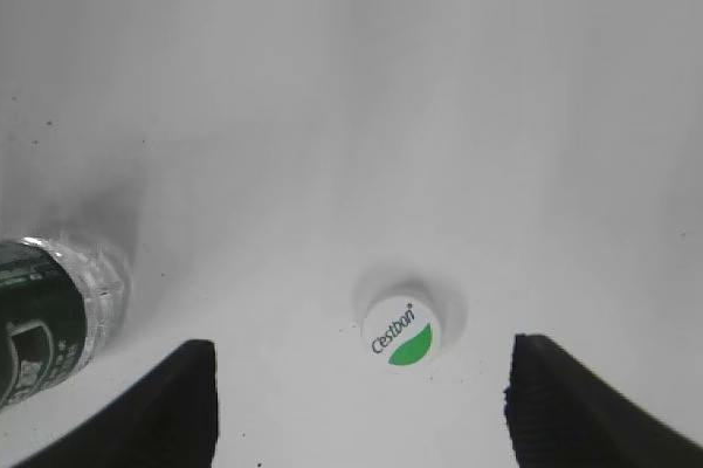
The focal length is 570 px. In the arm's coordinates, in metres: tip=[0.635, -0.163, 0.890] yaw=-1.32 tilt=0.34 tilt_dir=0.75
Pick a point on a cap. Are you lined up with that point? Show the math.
Cap: pixel (401, 331)
Where the gripper would land: (399, 297)
Error right in the picture: about 0.001 m
Error up in the picture: about -0.013 m
Picture right, in the arm's axes = (cos(yaw), sin(yaw)) = (cos(-1.32), sin(-1.32)) = (0.248, -0.969)
Picture up, in the arm's axes = (-sin(yaw), cos(yaw)) = (0.969, 0.248)
Move = error right * picture right + error up * picture up = 0.001 * (0.248, -0.969) + (-0.013) * (0.969, 0.248) = (-0.012, -0.004) m
Goal = tip + move = (0.635, -0.163) + (-0.012, -0.004) = (0.623, -0.167) m
Length of the move = sqrt((-0.012)^2 + (-0.004)^2) = 0.013 m
Lined up (within 0.02 m)? 0.013 < 0.02, so yes
